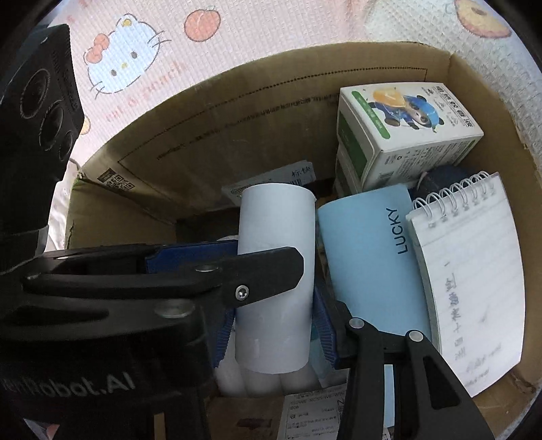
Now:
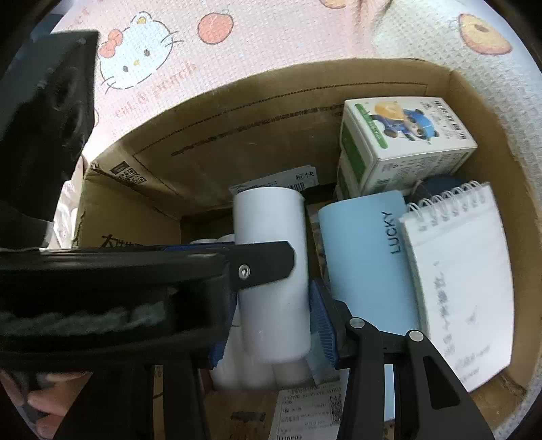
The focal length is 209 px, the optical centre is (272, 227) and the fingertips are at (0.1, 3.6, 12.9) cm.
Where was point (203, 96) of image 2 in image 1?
[188, 92]
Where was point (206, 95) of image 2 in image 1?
[191, 91]
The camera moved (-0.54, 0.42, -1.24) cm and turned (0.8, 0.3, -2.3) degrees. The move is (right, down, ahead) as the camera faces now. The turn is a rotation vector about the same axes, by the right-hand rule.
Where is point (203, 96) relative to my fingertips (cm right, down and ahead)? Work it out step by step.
Same point in image 1: (188, 92)
Lens distortion: too large to triangulate
Depth: about 11.4 cm
Right of the camera: about -4.6 cm
Down from the camera: about -8.8 cm
Offset = (right, down, depth) - fingertips = (-4.6, -8.8, 11.4) - (0.1, 3.6, 12.9) = (-4.7, -12.4, -1.5) cm
Between the fingers? no
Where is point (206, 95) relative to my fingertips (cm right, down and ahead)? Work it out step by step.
Same point in image 1: (191, 91)
Lens distortion: too large to triangulate
Depth: about 11.3 cm
Right of the camera: about -4.4 cm
Down from the camera: about -8.7 cm
Offset = (right, down, depth) - fingertips = (-4.4, -8.7, 11.3) - (0.1, 3.6, 12.9) = (-4.5, -12.3, -1.6) cm
Between the fingers? no
